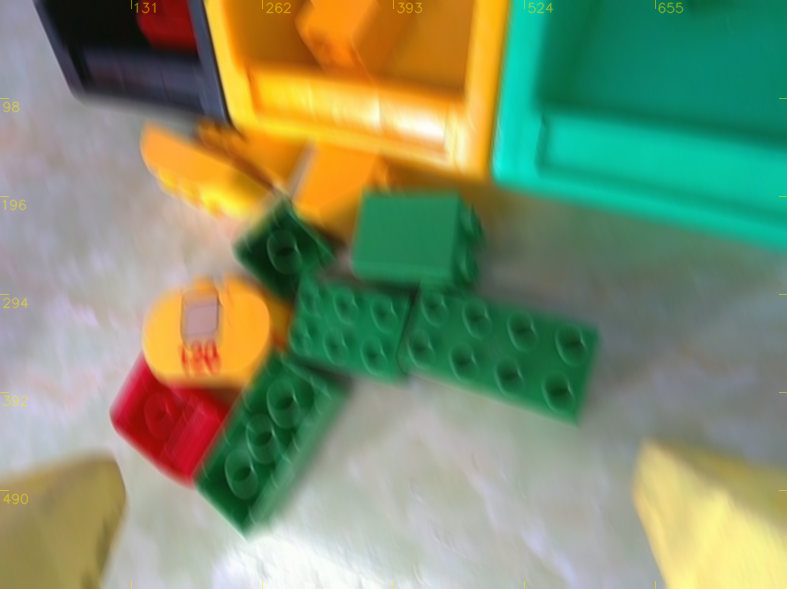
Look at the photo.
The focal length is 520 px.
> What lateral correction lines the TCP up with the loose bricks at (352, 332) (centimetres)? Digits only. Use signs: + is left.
0.8
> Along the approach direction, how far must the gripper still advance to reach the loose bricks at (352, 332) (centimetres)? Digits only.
10.2
